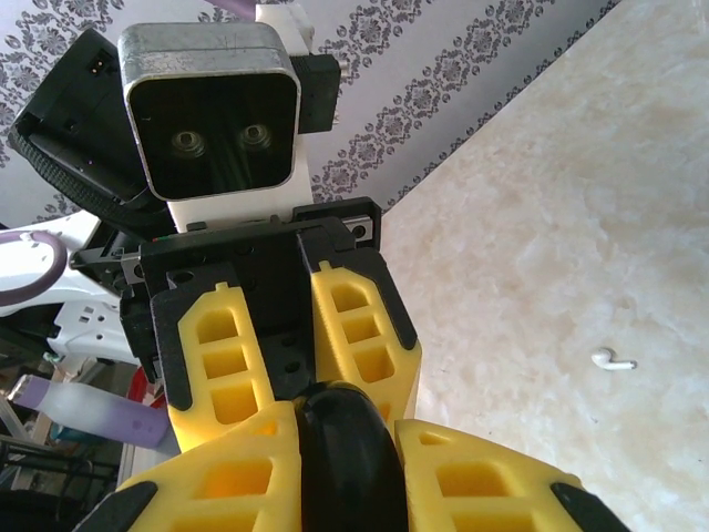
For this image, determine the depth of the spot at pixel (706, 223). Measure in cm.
approx. 38.6 cm
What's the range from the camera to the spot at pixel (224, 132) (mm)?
approx. 114 mm
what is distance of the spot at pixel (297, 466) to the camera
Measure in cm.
approx. 6.8 cm
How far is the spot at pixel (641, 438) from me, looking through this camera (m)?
approx. 0.338 m
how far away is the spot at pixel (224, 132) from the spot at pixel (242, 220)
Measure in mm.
approx. 49 mm
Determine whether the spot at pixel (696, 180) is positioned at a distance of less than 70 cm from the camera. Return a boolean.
true
